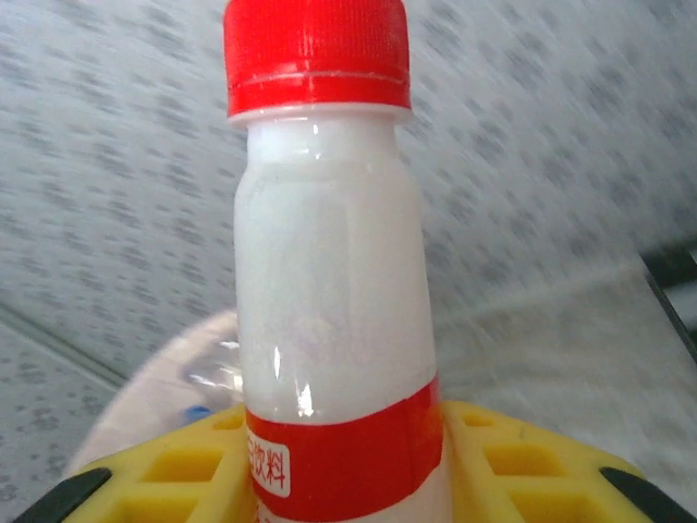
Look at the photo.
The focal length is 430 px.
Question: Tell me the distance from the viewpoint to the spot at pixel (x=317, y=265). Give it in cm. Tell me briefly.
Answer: I'd say 6.3 cm.

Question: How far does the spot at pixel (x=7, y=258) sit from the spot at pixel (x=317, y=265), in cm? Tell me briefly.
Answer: About 81.3 cm, straight-line.

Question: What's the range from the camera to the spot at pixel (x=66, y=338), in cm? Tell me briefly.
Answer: Close to 81.8 cm.

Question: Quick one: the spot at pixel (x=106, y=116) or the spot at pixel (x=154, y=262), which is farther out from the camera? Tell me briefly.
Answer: The farther one is the spot at pixel (x=154, y=262).

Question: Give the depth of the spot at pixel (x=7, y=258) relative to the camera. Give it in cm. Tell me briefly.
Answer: Depth: 67.0 cm.

